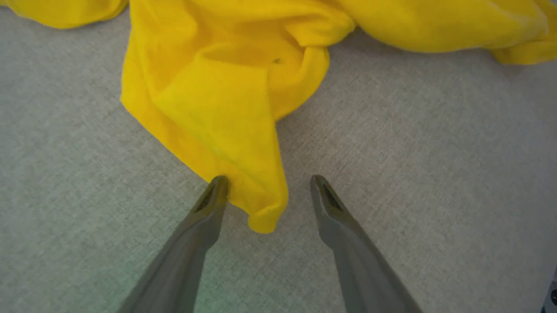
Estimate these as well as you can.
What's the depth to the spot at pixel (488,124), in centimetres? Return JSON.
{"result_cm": 13.1}
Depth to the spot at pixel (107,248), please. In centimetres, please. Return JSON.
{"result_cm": 9.0}
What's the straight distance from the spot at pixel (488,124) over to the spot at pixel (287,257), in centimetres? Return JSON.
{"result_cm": 15.1}
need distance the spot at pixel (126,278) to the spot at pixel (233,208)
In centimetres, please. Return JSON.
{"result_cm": 5.1}
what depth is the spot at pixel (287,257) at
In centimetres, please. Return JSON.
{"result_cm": 9.6}
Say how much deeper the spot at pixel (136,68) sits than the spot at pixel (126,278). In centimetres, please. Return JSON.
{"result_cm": 2.1}
